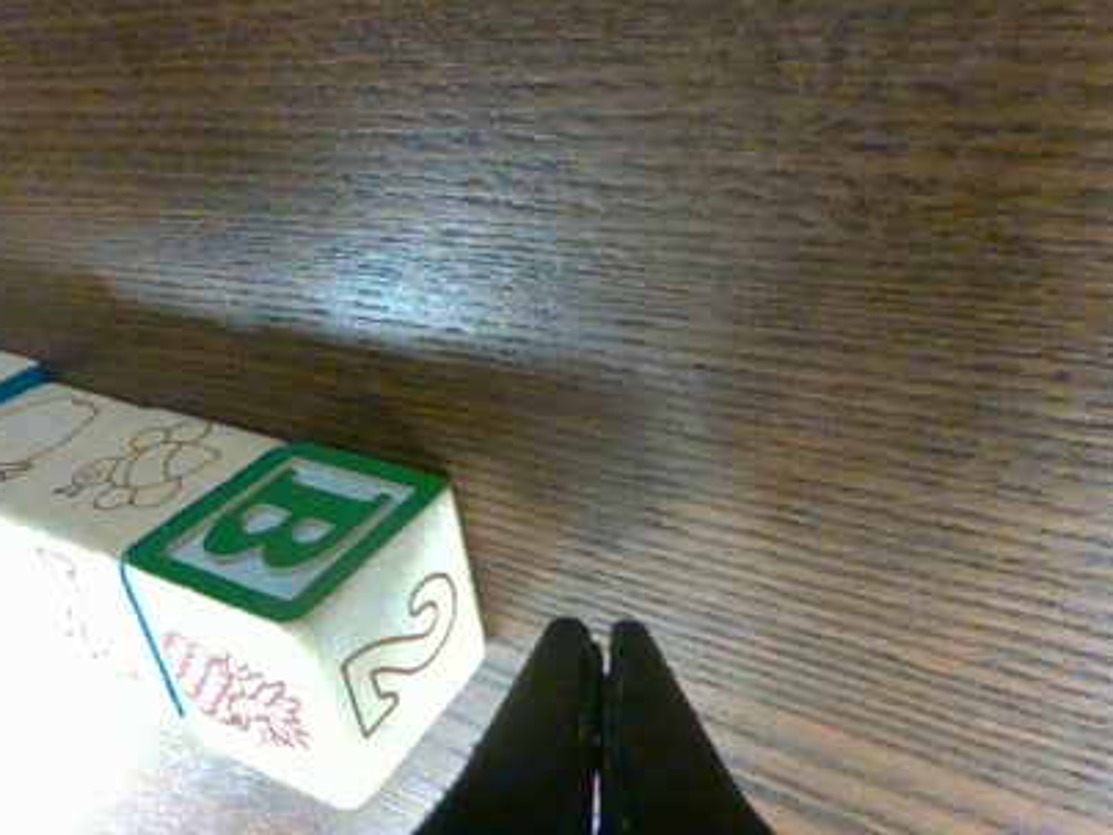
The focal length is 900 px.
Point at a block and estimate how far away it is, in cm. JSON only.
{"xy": [304, 596], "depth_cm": 10.0}
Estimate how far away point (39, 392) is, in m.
0.151
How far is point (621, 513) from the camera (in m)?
0.106
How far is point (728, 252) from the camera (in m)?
0.085
